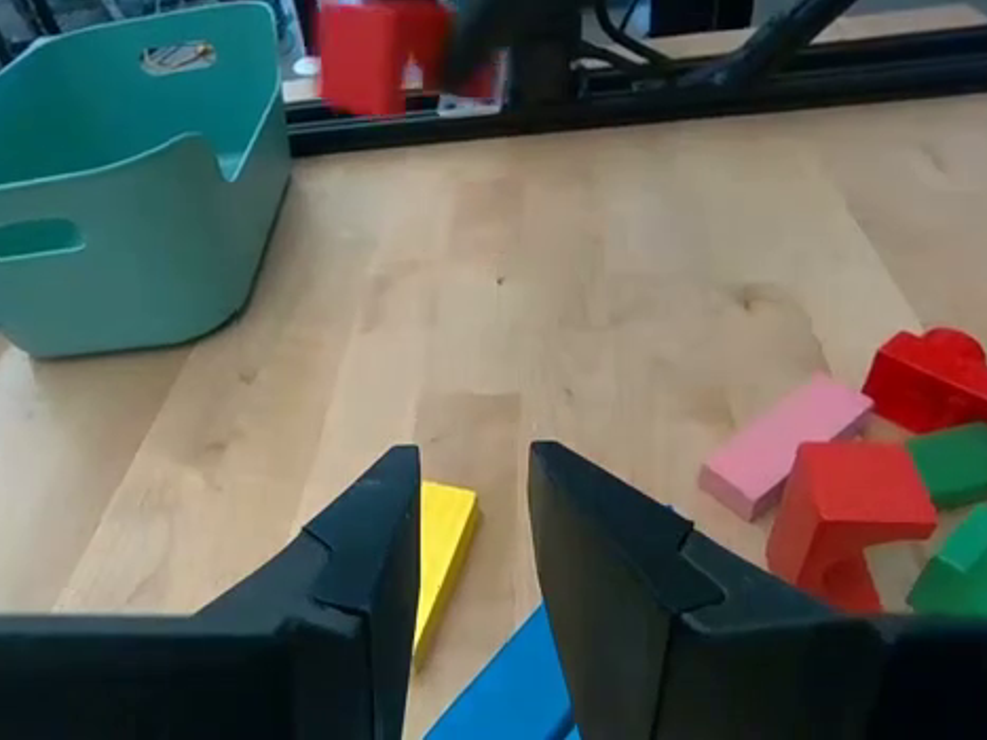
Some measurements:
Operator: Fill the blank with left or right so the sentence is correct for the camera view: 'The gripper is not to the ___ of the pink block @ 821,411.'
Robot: right
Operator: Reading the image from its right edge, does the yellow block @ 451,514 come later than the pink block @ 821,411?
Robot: yes
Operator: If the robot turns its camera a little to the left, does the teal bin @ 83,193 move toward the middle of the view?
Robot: yes
